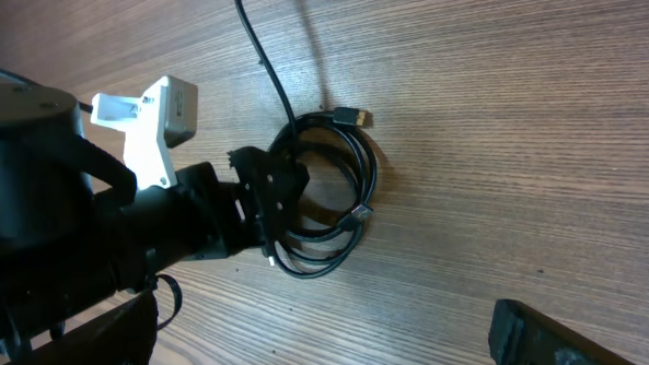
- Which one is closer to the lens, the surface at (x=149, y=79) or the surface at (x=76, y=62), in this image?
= surface at (x=149, y=79)
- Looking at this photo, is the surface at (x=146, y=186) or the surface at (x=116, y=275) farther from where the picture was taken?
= surface at (x=146, y=186)
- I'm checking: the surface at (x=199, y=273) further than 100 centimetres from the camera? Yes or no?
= no
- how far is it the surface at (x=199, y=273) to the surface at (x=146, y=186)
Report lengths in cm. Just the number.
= 21.3
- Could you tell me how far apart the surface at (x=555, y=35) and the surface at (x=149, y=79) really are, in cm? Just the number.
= 42.3
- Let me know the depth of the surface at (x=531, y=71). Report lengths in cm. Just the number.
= 23.3
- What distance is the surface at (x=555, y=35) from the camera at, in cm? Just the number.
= 22.4
